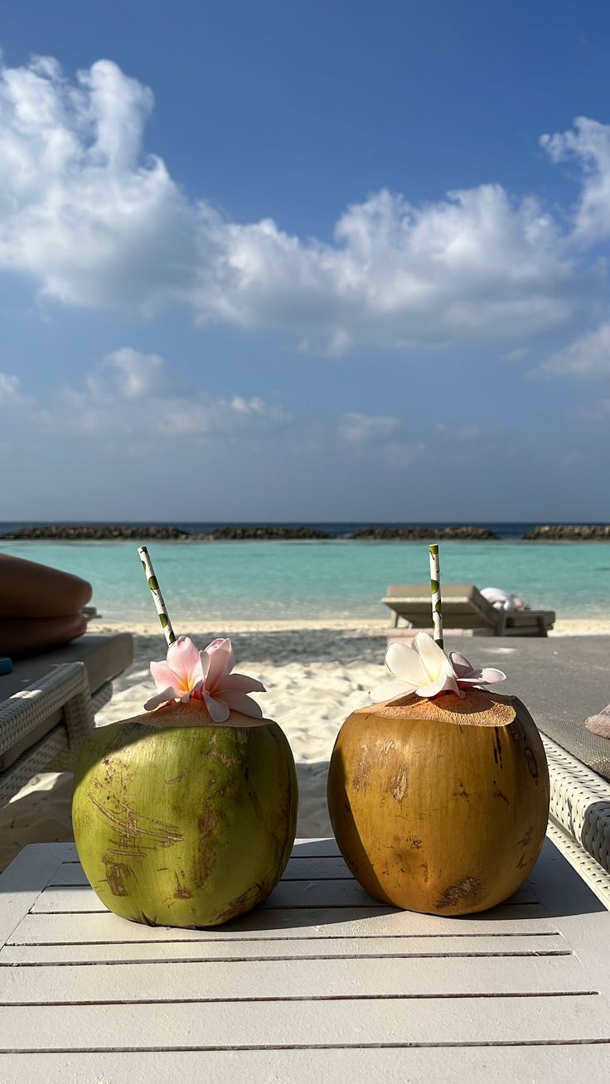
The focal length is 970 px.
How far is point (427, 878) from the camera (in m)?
0.681
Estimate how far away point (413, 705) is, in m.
0.707
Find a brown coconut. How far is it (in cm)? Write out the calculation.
Position in the image: (439, 799)
Opposite edges: (398, 905), (482, 690)
Span in the image = sqrt((482 - 398)^2 + (905 - 690)^2) = 231 px
Real span ≈ 16.2 cm
Depth = focal length * real span / span in the image = 970 * 16.2 / 231 = 68.0 cm
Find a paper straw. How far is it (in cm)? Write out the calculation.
Position in the image: (157, 593)
Opposite edges: (137, 548), (175, 639)
Span in the image = sqrt((175 - 137)^2 + (639 - 548)^2) = 99 px
Real span ≈ 7.3 cm
Depth = focal length * real span / span in the image = 970 * 7.3 / 99 = 71.5 cm
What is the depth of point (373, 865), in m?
0.699
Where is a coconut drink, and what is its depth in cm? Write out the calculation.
Position in the image: (186, 798)
Opposite edges: (164, 925), (215, 641)
Span in the image = sqrt((215 - 164)^2 + (925 - 641)^2) = 289 px
Real span ≈ 19.9 cm
Depth = focal length * real span / span in the image = 970 * 19.9 / 289 = 66.8 cm
